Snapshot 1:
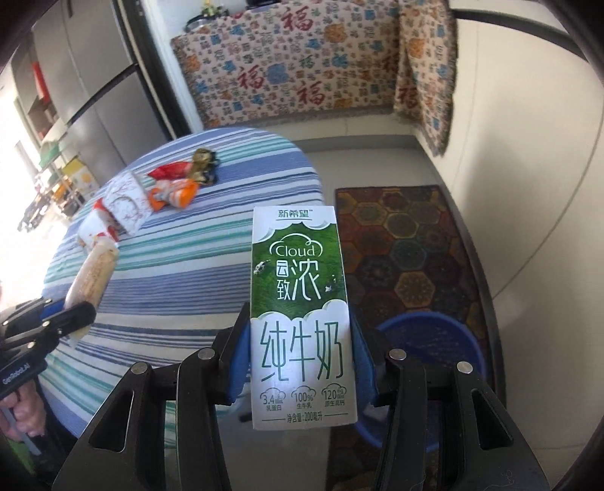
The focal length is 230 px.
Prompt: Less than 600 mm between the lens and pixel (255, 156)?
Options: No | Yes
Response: Yes

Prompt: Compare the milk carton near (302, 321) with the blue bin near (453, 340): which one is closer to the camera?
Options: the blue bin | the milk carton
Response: the milk carton

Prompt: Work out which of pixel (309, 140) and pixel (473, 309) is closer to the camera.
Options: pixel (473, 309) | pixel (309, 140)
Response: pixel (473, 309)

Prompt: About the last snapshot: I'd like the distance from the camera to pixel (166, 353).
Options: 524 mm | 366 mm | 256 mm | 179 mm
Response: 179 mm

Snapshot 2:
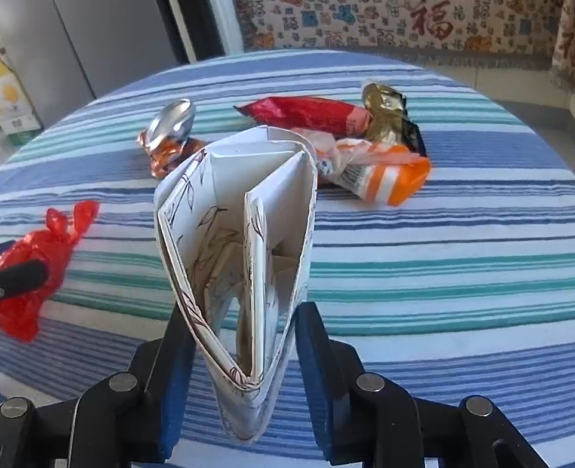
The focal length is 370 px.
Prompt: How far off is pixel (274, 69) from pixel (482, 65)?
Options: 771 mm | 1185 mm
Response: 771 mm

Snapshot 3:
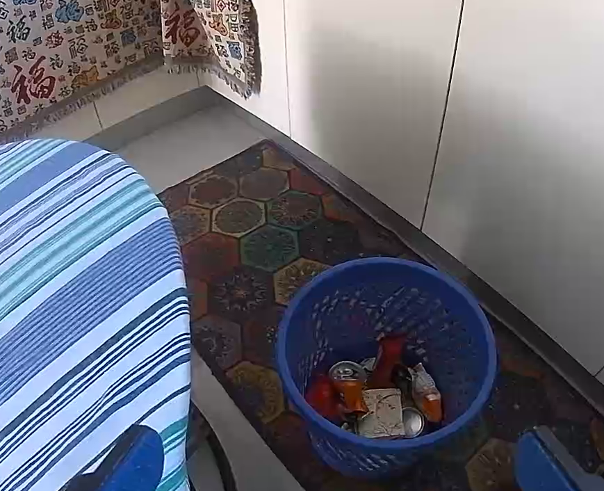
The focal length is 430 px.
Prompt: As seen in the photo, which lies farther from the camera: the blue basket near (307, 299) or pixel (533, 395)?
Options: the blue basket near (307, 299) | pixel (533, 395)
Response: pixel (533, 395)

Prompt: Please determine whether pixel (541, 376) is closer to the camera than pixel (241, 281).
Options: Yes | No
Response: Yes

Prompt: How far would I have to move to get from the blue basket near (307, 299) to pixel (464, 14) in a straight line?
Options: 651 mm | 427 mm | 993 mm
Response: 427 mm

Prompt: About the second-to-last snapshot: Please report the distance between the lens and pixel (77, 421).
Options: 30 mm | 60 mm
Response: 60 mm

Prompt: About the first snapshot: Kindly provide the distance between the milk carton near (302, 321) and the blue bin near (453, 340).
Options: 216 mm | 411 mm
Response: 411 mm

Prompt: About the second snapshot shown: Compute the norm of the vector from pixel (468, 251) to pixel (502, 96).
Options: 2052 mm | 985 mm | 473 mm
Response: 985 mm

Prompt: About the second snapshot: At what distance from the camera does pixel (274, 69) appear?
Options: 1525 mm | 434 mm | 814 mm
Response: 434 mm

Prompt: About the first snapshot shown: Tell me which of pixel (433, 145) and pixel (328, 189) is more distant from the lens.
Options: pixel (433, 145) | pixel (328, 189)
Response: pixel (328, 189)

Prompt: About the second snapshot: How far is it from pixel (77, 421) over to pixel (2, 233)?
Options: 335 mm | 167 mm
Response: 335 mm

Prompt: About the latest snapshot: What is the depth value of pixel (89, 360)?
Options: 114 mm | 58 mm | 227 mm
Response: 227 mm

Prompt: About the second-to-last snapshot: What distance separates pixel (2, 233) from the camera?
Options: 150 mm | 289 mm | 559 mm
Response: 289 mm

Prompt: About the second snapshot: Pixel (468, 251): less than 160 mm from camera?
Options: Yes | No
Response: No

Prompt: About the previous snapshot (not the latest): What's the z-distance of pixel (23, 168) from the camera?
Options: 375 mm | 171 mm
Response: 375 mm

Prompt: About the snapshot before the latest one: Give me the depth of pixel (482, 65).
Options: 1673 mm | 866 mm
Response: 866 mm

